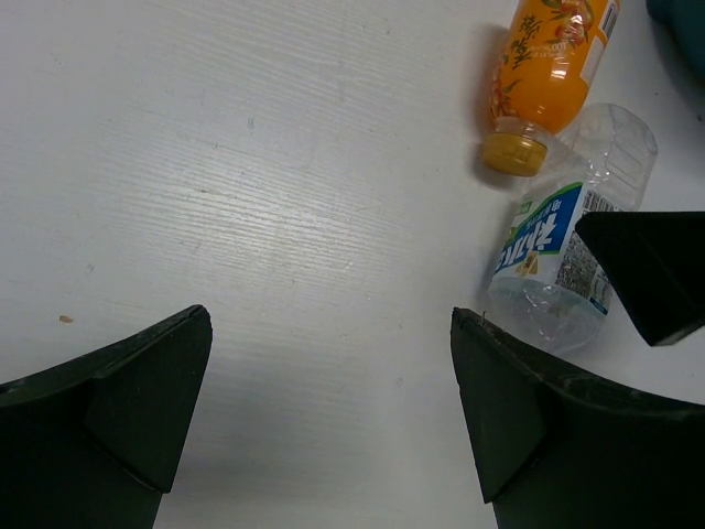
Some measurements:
Input: distance left right from fingers to the orange bottle at [546, 66]? Answer in a sentence.
Output: The TCP must translate sideways to align with the orange bottle at [546, 66], by 13.1 cm right.
Input: Sideways adjustment for the blue-capped bottle at [549, 287]? Answer in a sentence.
Output: The side offset from the fingertips to the blue-capped bottle at [549, 287] works out to 12.7 cm right.
Input: How much approach distance remains between the fingertips and the blue-capped bottle at [549, 287]? Answer in a sentence.
Output: The blue-capped bottle at [549, 287] lies ahead of the gripper tips, along the gripper axis, by 7.3 cm.
